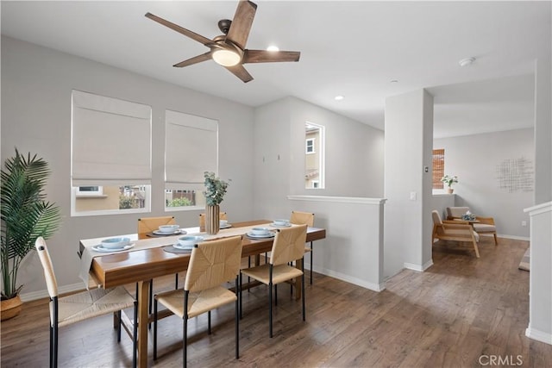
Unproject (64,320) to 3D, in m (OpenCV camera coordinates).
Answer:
(-1.33, 0.86, 1.59)

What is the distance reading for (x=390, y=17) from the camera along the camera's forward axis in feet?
7.53

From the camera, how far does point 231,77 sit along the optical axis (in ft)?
12.2

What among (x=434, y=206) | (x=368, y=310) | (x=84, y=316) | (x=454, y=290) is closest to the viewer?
(x=84, y=316)

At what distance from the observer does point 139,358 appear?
5.84 ft

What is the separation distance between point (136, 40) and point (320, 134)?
3615 mm

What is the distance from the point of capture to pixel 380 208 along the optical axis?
10.4ft

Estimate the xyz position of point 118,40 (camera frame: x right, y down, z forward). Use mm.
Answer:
(-1718, -1563, 2766)

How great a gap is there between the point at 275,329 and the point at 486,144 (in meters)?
7.90

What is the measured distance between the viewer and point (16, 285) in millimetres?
2781

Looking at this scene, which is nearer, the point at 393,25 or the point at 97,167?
the point at 393,25

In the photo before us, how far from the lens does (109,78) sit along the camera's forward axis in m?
3.36

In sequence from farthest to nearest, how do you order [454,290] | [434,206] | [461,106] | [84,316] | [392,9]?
1. [434,206]
2. [461,106]
3. [454,290]
4. [392,9]
5. [84,316]

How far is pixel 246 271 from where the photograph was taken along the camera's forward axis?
255 centimetres

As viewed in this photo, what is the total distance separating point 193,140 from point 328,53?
2.48 metres

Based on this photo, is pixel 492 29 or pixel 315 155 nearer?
pixel 492 29

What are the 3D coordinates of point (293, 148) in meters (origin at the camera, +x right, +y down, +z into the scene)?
(0.31, -0.63, 4.50)

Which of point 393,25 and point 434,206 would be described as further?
point 434,206

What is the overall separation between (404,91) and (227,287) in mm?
4034

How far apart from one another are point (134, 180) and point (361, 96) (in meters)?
3.92

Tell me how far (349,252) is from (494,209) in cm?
599

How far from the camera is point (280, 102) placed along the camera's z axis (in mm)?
4609

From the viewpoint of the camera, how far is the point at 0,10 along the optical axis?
231cm
